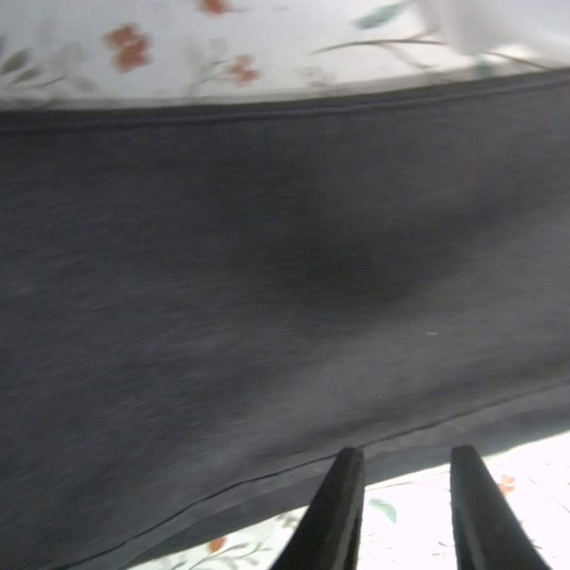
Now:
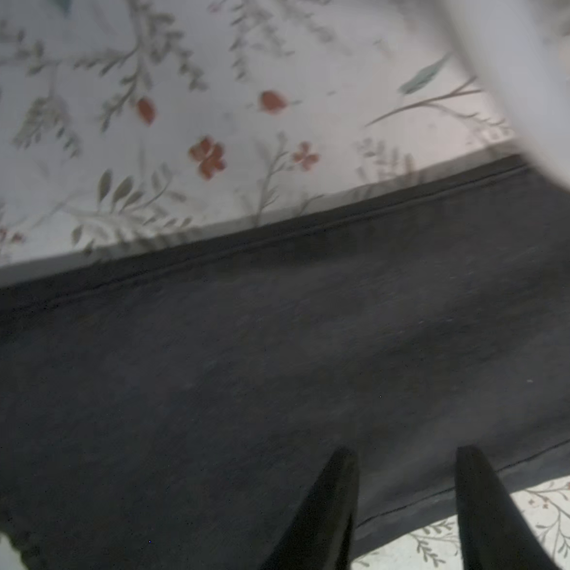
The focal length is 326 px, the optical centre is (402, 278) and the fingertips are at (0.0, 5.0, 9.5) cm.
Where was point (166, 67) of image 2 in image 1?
out of view
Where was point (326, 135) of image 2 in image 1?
[269, 53]
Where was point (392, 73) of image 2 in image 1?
[349, 4]
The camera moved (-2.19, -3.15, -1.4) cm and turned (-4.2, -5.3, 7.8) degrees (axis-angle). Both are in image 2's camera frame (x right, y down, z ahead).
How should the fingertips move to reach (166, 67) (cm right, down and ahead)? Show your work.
Same point in image 1: out of view, so can't triangulate
Depth ≈ 14.5 cm
Right of the camera ≈ -10.5 cm
Down from the camera ≈ -8.9 cm
From the fingertips = (right, down, depth) − fingertips = (-10.5, -8.9, 14.5) − (0.0, 5.0, 9.5) = (-10.5, -13.9, 5.0) cm
Between the fingers? no
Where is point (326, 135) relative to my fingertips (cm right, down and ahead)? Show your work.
Same point in image 1: (269, 53)
Lens distortion: small
With the camera's turn undone = (269, 53) rotated by (4.2, 5.3, -7.8) degrees = (266, 44)
Parallax in y = 44 − 135 = -91 px
Pixels from centre = 44 − 278 = -234 px
Depth = (focal length × move down − pixels from centre × move ahead) / parallax = (326 × (-3.15) − (-234) × (-1.4)) / (-91) = (-1026.9 − 327.6) / (-91) = -1354.5 / (-91) = 14.9 cm
Right of the camera ≈ -3.5 cm
Down from the camera ≈ -6.1 cm
From the fingertips = (right, down, depth) − fingertips = (-3.5, -6.1, 14.9) − (0.0, 5.0, 9.5) = (-3.5, -11.1, 5.4) cm
Between the fingers? no
